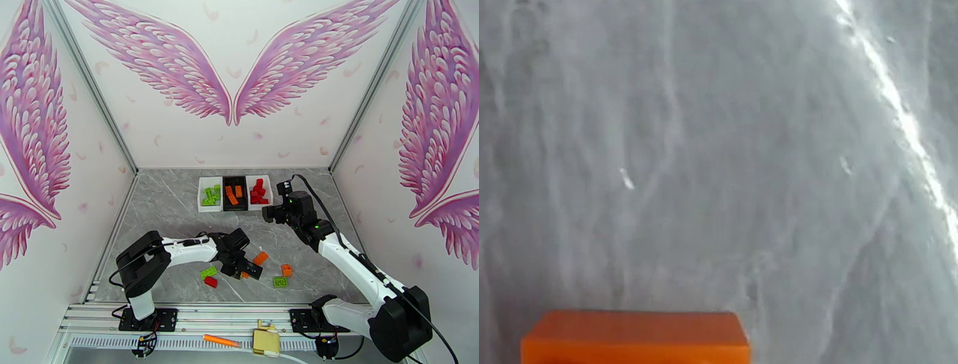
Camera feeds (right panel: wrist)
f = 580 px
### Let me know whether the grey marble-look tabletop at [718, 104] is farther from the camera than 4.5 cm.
Yes.

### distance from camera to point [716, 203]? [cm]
Looks like 9.2 cm.

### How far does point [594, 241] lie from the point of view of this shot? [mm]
92 mm.

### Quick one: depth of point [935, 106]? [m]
About 0.093 m from the camera.

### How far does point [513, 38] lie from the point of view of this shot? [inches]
Depth: 3.6 in.

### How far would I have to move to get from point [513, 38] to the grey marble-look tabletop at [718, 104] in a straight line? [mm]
Looks like 36 mm.

